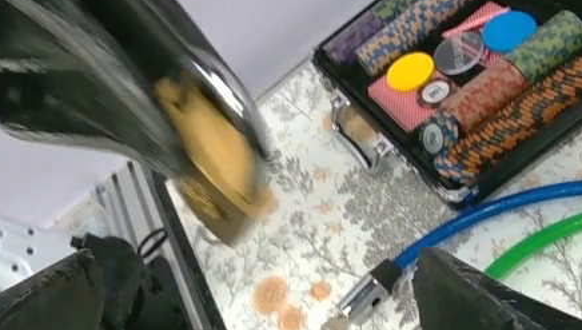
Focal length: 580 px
**Question:** Pixel (244, 2) — depth?
Options: 289.5cm | 561.4cm | 77.0cm | 149.3cm
**Answer:** 77.0cm

**Question:** What's the camera depth reading for pixel (523, 55)?
Options: 108.5cm | 52.1cm | 225.8cm | 470.0cm
**Answer:** 52.1cm

**Question:** Which is further off, pixel (513, 214) or pixel (342, 170)?
Options: pixel (513, 214) | pixel (342, 170)
**Answer:** pixel (342, 170)

**Question:** If I'm looking through this camera, how far away is pixel (431, 30)?
Options: 63.1cm | 35.2cm
**Answer:** 63.1cm

**Question:** What's the range from the camera to pixel (450, 59)?
Options: 59.6cm | 14.3cm | 29.2cm | 121.9cm
**Answer:** 59.6cm

**Question:** What is the depth value of pixel (260, 318)?
Options: 55.0cm | 77.5cm | 27.7cm | 39.0cm
**Answer:** 55.0cm

